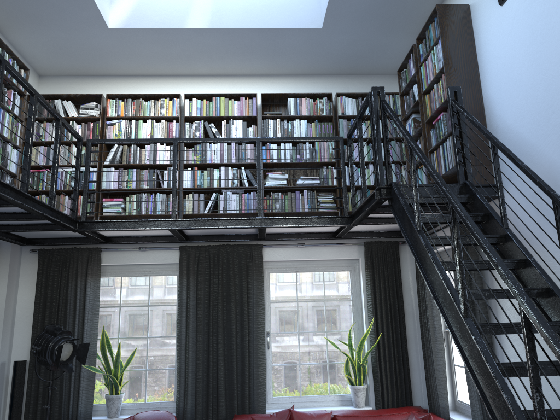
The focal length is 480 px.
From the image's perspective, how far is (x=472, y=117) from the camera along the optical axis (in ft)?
11.6

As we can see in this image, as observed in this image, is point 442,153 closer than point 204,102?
Yes

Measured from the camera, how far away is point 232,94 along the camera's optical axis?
5.74m

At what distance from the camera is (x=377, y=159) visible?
3.73 meters

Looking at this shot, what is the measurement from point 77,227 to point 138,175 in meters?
1.04

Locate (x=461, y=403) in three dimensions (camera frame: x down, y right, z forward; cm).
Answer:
(208, 178, 475)

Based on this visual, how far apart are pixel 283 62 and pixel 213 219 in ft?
7.36

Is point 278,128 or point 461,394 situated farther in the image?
point 278,128

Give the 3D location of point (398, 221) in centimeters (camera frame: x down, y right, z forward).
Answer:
(22, 85, 346)

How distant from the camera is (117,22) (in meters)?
5.03

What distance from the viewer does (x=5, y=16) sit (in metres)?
4.78

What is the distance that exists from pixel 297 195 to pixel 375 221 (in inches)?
41.5

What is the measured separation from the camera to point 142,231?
17.0 feet

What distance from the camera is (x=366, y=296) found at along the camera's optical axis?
551 cm

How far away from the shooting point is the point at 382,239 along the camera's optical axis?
18.6 ft

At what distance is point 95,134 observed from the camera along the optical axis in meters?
5.53

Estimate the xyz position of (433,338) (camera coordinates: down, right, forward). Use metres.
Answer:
(1.48, 1.54, 4.85)

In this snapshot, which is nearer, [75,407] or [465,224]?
[465,224]

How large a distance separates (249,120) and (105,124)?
5.42 ft

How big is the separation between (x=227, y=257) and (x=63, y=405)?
225cm

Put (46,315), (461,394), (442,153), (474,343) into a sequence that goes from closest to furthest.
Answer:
(474,343) < (442,153) < (461,394) < (46,315)

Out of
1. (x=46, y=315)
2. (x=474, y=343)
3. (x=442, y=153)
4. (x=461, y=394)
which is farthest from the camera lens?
(x=46, y=315)

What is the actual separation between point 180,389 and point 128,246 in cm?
166
